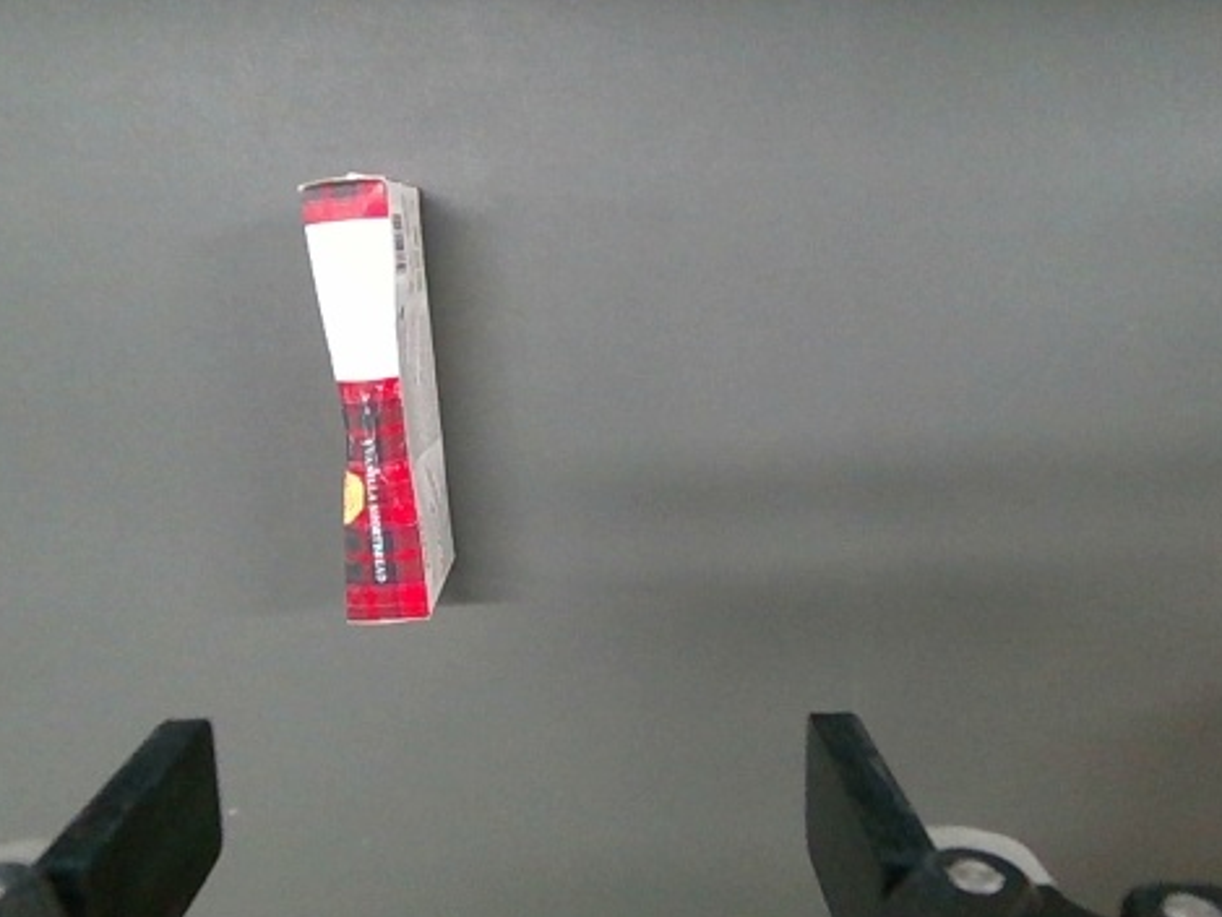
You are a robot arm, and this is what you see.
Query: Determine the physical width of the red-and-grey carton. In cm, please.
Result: 4.5cm.
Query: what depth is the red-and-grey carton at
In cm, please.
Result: 48.9cm.
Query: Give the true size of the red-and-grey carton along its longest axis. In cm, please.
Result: 21.9cm.
